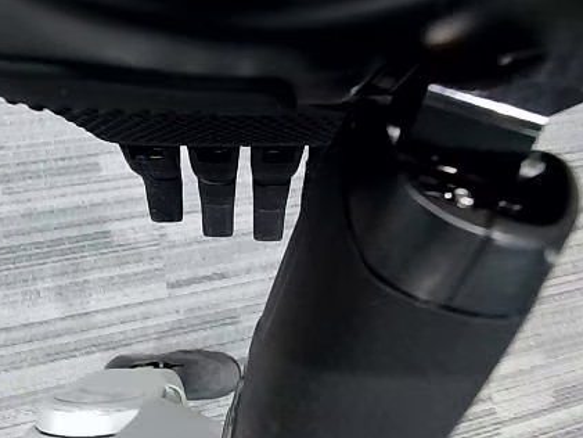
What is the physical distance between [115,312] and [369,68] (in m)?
0.566

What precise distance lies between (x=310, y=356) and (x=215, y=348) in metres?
0.534

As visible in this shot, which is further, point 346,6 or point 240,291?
point 240,291

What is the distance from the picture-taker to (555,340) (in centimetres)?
70.2

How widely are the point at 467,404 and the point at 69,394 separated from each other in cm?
35.0

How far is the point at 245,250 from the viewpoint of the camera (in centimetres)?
59.6

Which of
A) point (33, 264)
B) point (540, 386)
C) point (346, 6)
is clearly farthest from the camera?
point (540, 386)

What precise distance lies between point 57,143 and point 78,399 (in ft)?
1.240

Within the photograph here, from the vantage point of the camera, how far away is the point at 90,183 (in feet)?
1.825

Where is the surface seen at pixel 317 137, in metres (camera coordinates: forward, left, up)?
(0.078, -0.005, 0.015)

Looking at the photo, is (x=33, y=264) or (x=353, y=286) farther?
(x=33, y=264)

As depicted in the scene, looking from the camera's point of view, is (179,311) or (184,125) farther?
(179,311)

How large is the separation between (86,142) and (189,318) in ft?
0.931

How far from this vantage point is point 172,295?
0.563m

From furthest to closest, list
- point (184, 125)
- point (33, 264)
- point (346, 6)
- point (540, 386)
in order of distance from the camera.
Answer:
point (540, 386) → point (33, 264) → point (184, 125) → point (346, 6)

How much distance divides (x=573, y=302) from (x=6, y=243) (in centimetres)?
85.5

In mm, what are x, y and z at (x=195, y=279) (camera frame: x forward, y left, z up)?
(573, 133, -84)

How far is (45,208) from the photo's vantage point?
1.769ft

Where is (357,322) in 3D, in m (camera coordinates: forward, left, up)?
(0.061, -0.009, -0.015)

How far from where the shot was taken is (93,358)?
533mm

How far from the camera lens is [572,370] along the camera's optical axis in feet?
2.309

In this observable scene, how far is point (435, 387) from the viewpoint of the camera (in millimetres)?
63

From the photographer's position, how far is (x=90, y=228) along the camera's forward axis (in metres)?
0.550
